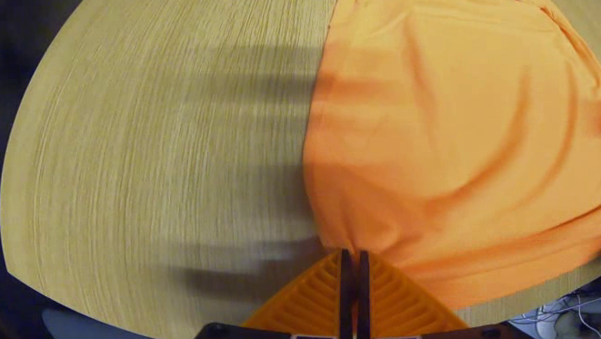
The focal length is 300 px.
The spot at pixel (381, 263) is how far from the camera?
5 in

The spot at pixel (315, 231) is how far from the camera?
7 in

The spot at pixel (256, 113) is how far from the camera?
8 in

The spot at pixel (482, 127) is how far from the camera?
8 in

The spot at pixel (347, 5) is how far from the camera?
9 in

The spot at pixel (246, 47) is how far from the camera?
9 in

